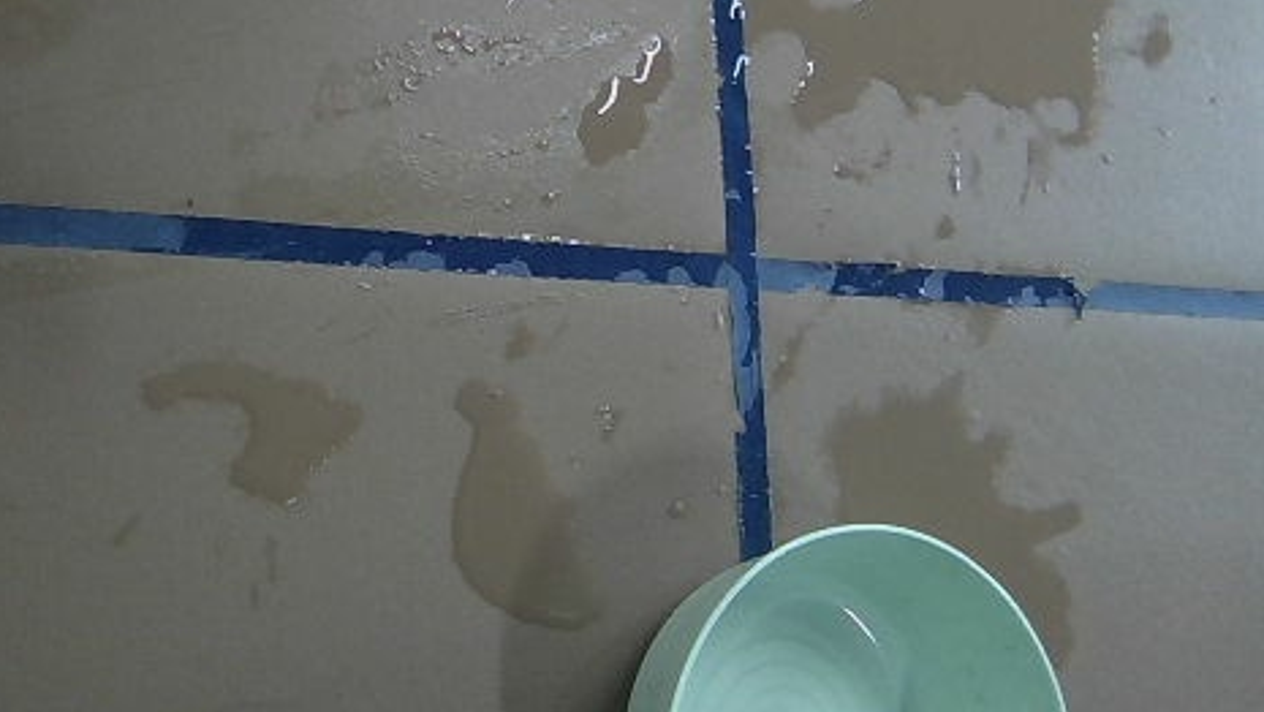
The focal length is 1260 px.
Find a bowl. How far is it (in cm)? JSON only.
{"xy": [852, 688], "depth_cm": 34.9}
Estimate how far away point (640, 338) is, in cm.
35.6
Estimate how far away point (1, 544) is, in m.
0.288
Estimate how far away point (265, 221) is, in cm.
32.6
